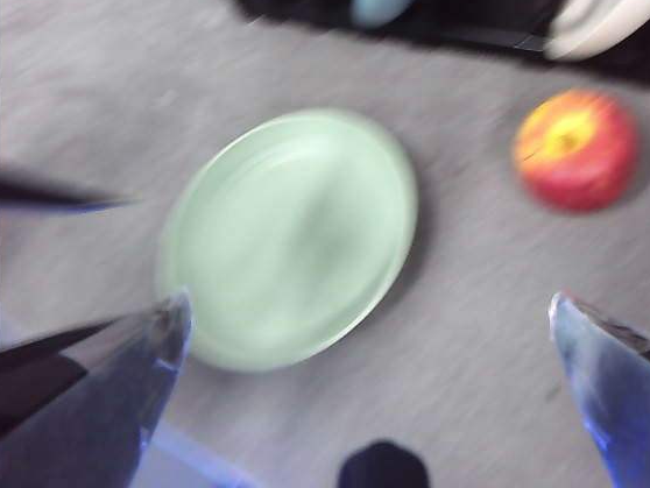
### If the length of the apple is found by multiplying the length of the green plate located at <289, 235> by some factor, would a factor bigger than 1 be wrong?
Yes

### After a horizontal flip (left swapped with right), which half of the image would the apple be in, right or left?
Left

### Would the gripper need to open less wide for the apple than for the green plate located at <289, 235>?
Yes

